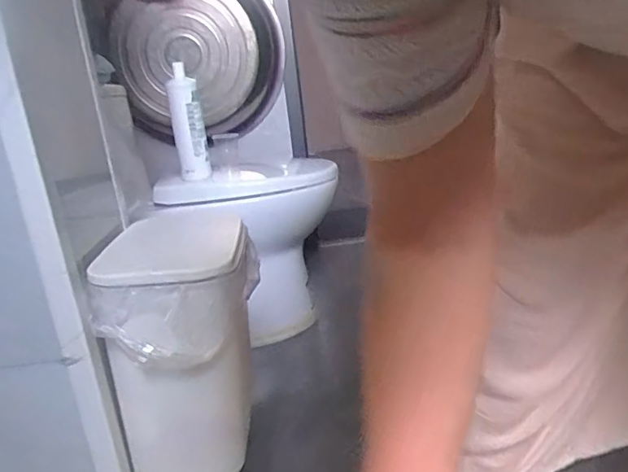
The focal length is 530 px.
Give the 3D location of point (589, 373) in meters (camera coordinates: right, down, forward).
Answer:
(0.276, 0.137, 0.534)

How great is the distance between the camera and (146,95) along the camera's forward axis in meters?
1.671

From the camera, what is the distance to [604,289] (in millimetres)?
511

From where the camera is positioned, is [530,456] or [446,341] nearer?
[446,341]

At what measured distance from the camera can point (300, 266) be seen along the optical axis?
4.787 feet

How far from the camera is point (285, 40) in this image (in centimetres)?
187.3

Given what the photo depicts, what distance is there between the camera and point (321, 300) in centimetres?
150.7

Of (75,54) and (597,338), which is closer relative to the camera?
(597,338)

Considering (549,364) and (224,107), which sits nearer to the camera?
(549,364)

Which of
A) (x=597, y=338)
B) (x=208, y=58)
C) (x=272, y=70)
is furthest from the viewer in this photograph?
(x=272, y=70)

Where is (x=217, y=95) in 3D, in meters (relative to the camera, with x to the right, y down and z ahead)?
(-0.308, -0.449, 1.704)

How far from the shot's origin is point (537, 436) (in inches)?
22.79

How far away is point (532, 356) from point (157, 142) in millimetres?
1299

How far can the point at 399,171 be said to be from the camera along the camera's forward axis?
316 millimetres

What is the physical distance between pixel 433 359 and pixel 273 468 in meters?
0.750

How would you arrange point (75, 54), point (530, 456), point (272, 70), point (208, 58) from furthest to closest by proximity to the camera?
1. point (272, 70)
2. point (208, 58)
3. point (75, 54)
4. point (530, 456)

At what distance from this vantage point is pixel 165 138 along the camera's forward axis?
5.494 ft

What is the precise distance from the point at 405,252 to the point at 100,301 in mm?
385

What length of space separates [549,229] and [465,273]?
0.692 feet

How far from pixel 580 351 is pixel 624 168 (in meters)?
0.183

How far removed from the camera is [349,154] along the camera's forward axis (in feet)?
6.585

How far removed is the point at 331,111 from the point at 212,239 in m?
0.930

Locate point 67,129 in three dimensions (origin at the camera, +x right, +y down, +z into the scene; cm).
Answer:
(-27.8, -12.0, 60.0)
